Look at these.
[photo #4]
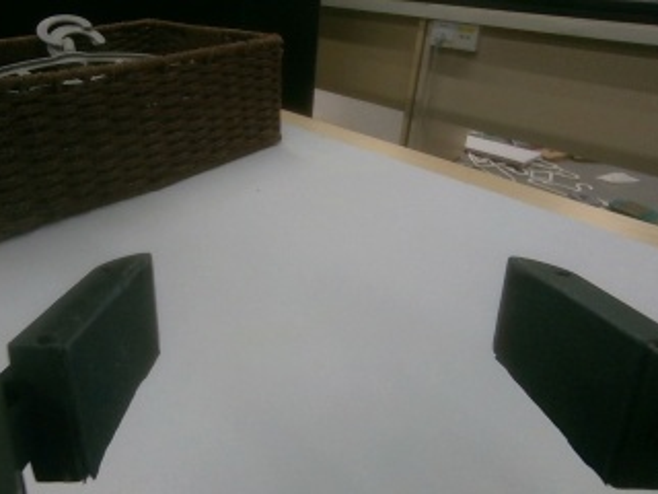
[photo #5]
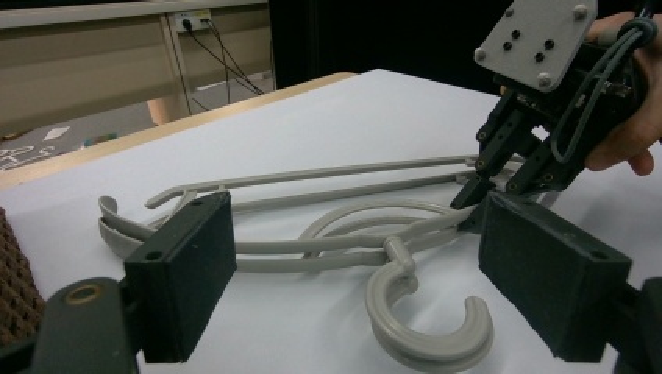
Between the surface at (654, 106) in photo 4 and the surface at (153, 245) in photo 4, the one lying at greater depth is the surface at (654, 106) in photo 4.
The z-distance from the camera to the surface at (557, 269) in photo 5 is 0.07 metres.
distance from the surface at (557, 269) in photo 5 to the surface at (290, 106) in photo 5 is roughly 0.49 metres
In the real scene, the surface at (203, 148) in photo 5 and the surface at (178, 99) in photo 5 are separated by 1.47 metres, point to point.
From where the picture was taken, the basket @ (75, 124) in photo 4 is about 0.35 metres away.
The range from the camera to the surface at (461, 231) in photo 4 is 0.40 metres.
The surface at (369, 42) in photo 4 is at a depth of 1.89 metres.
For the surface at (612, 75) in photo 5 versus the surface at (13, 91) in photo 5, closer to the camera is the surface at (612, 75) in photo 5.
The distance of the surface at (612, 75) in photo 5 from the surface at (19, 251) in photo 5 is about 0.41 metres.
